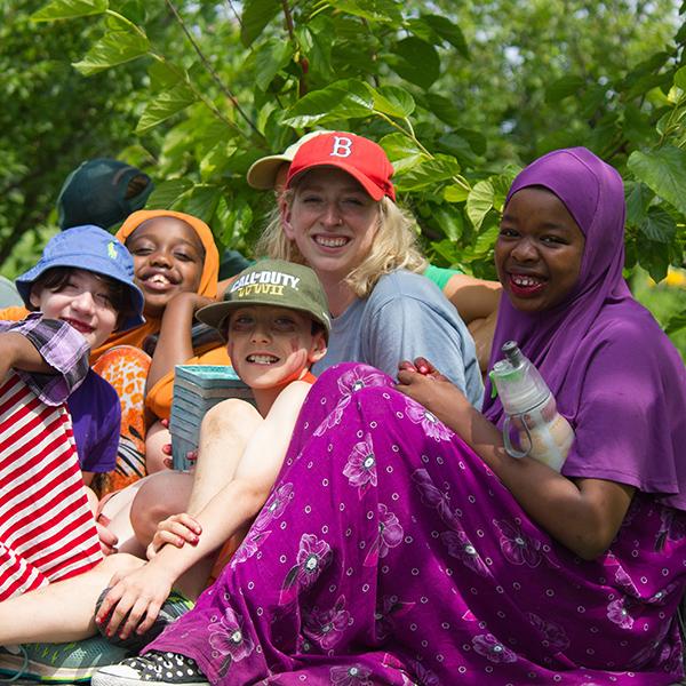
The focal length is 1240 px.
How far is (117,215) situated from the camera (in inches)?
214

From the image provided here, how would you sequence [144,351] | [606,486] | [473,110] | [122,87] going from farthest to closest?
[473,110] → [122,87] → [144,351] → [606,486]

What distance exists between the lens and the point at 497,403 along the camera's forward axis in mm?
3109

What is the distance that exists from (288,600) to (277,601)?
0.03m

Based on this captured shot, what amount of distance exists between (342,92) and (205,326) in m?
0.97

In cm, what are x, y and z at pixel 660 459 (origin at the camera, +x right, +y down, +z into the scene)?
(69, 25, 269)

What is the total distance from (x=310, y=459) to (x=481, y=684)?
2.05ft

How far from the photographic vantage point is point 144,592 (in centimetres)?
281

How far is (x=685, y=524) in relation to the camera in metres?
2.81

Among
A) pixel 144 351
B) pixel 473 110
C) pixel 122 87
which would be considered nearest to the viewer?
pixel 144 351

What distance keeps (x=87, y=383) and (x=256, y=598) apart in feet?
3.94

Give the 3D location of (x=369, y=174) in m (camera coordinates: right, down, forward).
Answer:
(0.08, -0.51, 3.76)

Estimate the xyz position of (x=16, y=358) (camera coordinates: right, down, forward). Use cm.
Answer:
(-78, 4, 294)

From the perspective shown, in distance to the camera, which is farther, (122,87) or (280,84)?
(122,87)

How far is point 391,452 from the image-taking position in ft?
8.80

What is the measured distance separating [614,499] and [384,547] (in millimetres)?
503

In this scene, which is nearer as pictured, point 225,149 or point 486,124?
point 225,149

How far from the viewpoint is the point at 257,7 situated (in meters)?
4.57

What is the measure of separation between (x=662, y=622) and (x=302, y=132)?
107 inches

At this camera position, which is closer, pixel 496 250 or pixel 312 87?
pixel 496 250

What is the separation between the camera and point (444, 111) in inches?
201

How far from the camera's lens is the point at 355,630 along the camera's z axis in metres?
2.71

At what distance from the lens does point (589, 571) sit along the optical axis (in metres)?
2.69
